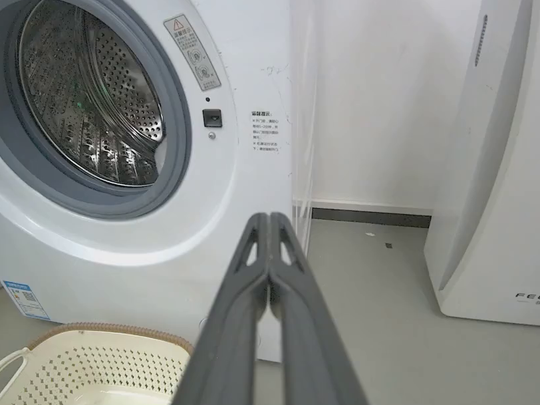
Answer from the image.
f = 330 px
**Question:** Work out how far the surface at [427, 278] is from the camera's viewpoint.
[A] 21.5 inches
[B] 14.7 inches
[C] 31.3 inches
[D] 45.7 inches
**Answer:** [C]

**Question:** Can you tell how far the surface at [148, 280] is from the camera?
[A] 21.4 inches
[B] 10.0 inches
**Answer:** [A]

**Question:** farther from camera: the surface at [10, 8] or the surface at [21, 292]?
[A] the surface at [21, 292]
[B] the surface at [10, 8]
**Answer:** [A]

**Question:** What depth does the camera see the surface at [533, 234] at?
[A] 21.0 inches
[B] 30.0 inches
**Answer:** [A]

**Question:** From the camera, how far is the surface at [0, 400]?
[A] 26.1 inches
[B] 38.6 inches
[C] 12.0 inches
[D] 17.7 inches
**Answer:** [D]

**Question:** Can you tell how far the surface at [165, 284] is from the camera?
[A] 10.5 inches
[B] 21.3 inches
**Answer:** [B]

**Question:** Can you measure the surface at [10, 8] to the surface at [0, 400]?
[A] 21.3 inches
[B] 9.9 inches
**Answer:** [A]

